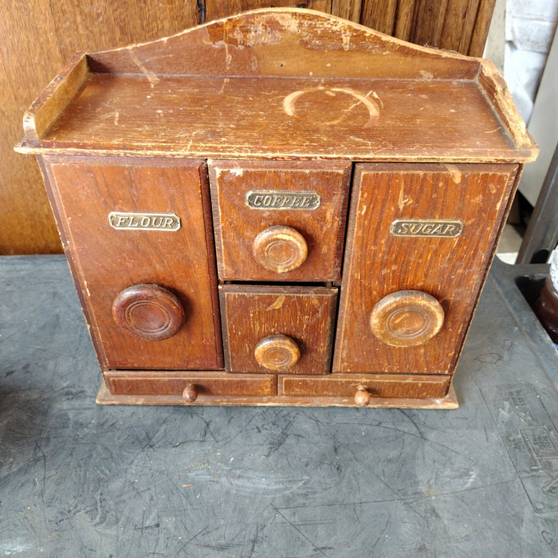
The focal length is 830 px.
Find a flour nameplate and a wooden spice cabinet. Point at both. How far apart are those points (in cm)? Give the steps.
Flour nameplate: at (144, 221), depth ≈ 61.0 cm
Wooden spice cabinet: at (280, 208), depth ≈ 59.9 cm
Offset across the image ≈ 10.0 cm
Depth offset = 61.0 - 59.9 = 1.1 cm
Distance = √(offset across the image² + depth offset²) = √(10.0² + 1.1²) = 10.1 cm
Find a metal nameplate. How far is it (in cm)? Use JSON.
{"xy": [283, 200], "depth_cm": 59.5}
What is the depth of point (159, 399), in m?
0.72
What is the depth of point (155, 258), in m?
0.63
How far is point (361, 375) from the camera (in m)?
0.70
